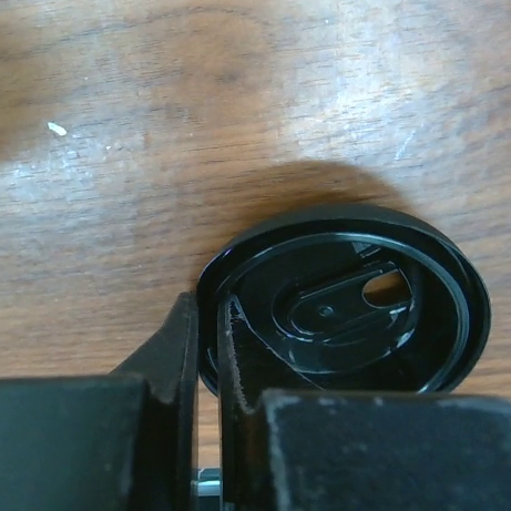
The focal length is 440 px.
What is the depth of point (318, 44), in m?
0.116
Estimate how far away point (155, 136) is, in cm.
12.9
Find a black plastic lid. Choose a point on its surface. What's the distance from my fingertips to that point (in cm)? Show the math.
Where the fingertips would meet: at (209, 304), depth ≈ 14.9 cm
Black plastic lid: at (358, 294), depth ≈ 14.8 cm
Forward = object depth - fingertip depth = 14.8 - 14.9 = -0.1 cm
Right of the fingertips ≈ 5.0 cm
Down from the fingertips ≈ -0.4 cm
Distance = sqrt(forward^2 + right^2 + down^2) = sqrt((-0.1)^2 + 5.0^2 + (-0.4)^2) = 5.0 cm
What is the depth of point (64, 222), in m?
0.143
